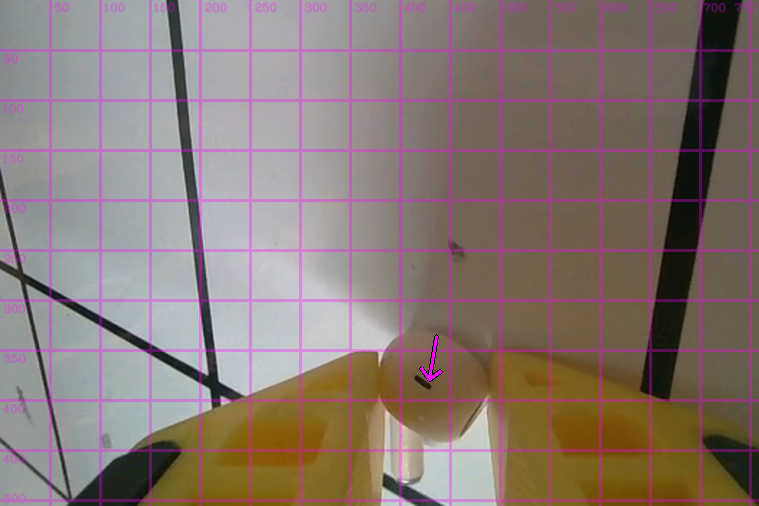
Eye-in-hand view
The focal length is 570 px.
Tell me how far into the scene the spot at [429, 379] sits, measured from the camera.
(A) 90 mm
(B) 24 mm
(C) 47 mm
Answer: (A)
